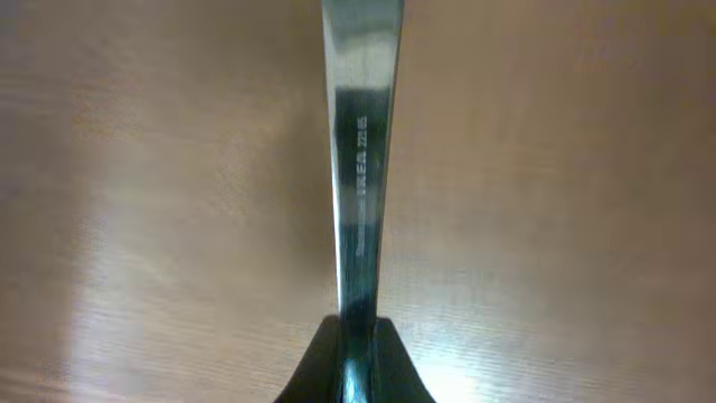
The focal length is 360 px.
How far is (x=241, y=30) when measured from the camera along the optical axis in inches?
7.20

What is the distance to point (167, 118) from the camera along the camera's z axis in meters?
0.188

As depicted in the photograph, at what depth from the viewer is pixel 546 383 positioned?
195 mm

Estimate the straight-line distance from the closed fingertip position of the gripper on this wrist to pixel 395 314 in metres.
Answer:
0.105

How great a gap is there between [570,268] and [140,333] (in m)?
0.235

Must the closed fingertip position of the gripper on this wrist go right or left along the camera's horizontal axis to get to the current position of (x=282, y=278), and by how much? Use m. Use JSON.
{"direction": "left", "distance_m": 0.038}

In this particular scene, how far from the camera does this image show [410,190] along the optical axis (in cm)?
18.8

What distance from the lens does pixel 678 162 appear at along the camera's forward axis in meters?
0.182

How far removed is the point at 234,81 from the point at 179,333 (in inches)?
5.48

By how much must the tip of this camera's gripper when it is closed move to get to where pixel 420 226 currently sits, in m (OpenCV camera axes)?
(0.034, -0.021, 0.094)

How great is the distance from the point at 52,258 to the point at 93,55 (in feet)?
0.366

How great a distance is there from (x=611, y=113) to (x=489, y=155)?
6.4 cm

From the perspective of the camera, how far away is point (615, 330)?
0.627 ft

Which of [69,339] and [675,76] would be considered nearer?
[675,76]

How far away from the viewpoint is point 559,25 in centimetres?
17.8

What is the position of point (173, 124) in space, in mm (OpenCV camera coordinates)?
(-94, -39, 188)

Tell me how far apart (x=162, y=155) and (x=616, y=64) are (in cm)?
23.6

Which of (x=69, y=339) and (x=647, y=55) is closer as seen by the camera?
(x=647, y=55)

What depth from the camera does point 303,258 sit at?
0.631ft

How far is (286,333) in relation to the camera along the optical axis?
0.197 meters

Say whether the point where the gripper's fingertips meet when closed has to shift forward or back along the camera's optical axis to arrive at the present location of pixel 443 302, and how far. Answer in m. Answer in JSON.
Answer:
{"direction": "forward", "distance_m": 0.098}

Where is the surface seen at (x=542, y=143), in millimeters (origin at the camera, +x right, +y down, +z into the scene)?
(95, -29, 184)

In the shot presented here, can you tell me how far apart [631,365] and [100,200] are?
298 mm

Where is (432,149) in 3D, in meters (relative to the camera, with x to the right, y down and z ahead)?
(0.040, -0.026, 0.186)
